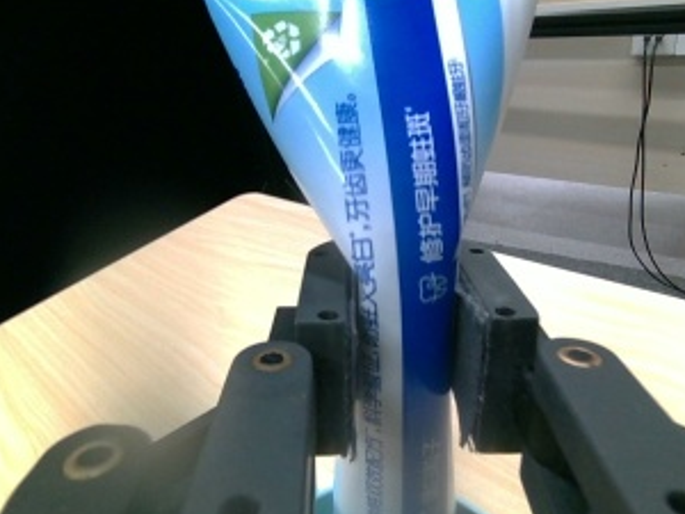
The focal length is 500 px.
Of the spot at column 382, row 451 and the spot at column 615, row 257, the camera is closer to the spot at column 382, row 451.
The Euclidean distance from the spot at column 382, row 451 to the spot at column 615, row 257 measures 58.9 in.
From where the picture was taken, the spot at column 430, row 448 is about 3.7 in away.
The range from the camera to the toothpaste tube at column 393, row 149 is 3.1 in.
